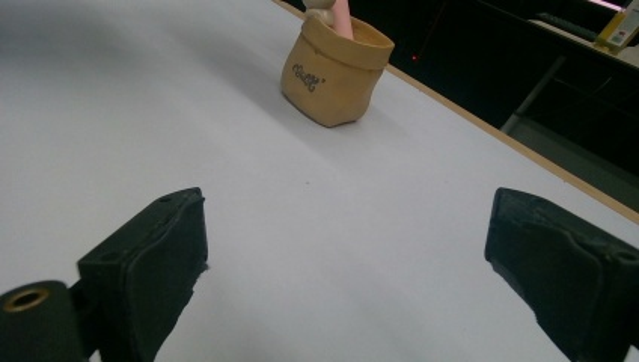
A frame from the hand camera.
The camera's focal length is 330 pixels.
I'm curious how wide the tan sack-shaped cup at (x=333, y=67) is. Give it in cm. 7.6
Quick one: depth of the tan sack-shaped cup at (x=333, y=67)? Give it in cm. 25.7
